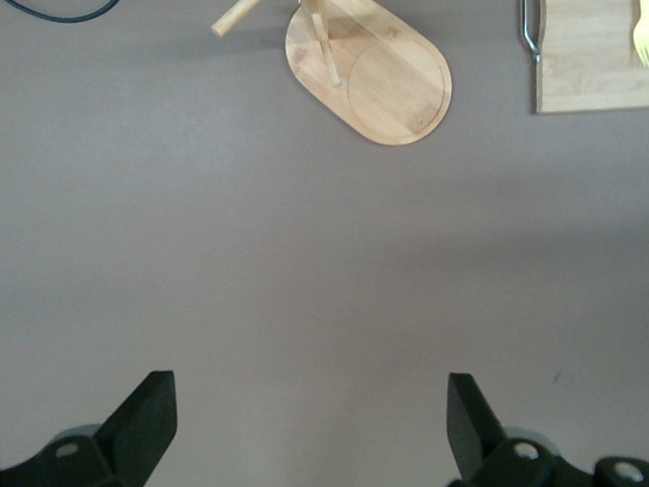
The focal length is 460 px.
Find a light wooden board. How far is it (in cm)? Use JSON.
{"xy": [393, 94], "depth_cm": 56.9}
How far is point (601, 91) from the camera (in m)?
0.562
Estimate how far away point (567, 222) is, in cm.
60.2
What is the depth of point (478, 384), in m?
0.638
